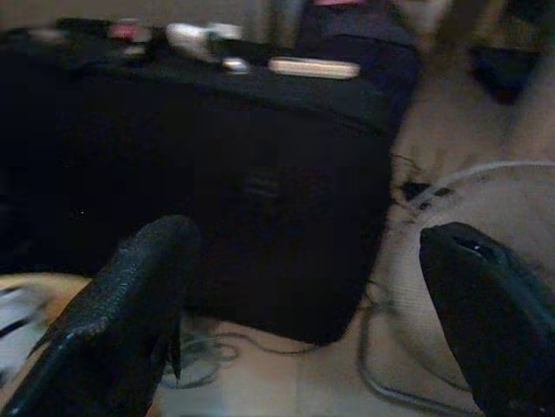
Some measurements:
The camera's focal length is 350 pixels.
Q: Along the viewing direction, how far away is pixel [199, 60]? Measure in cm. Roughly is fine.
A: 54
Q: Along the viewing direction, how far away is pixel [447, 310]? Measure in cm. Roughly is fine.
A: 9
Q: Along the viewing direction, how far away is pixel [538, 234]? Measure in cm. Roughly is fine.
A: 58
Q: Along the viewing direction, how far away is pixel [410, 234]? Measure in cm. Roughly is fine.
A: 62
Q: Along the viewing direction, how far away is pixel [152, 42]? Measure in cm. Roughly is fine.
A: 56
